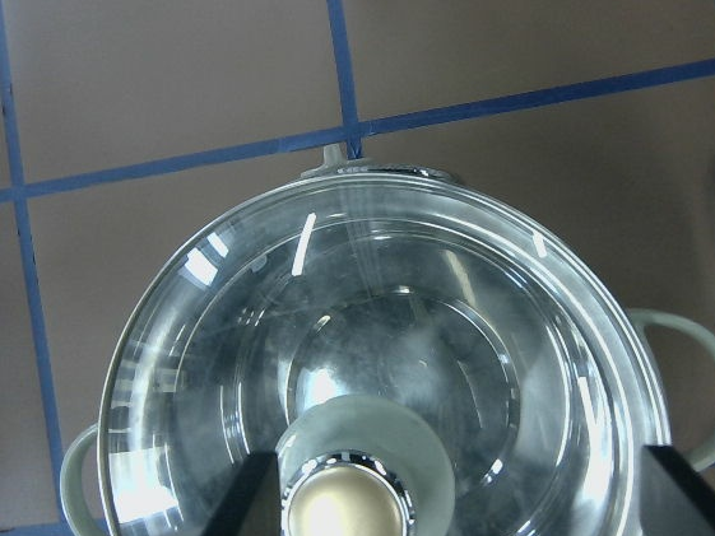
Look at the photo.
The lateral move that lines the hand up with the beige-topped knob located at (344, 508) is 3 centimeters to the left.
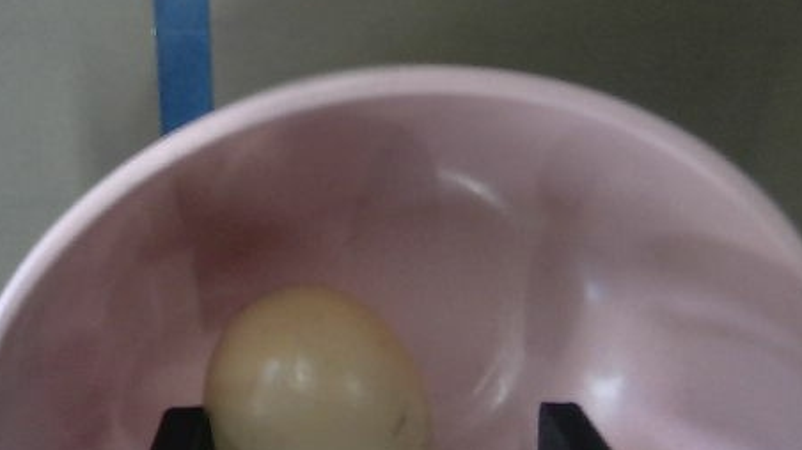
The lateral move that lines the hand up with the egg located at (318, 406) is 1 centimeter to the left.
